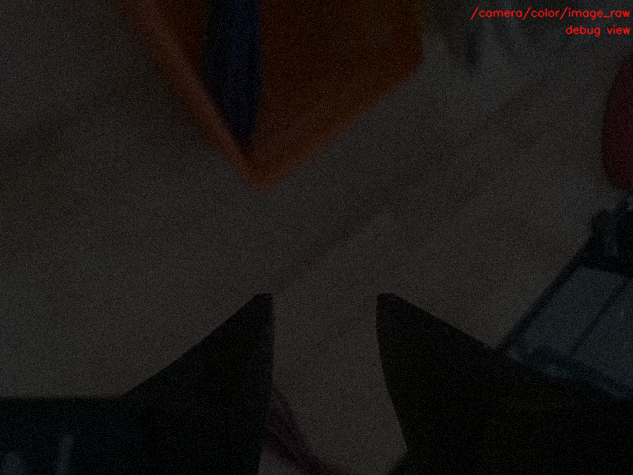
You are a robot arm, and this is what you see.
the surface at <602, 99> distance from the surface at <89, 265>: 49.6 cm
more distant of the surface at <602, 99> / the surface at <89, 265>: the surface at <602, 99>
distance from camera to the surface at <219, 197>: 21.8 cm
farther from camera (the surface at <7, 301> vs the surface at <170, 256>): the surface at <170, 256>
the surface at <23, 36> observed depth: 15.9 cm
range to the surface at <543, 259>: 43.2 cm
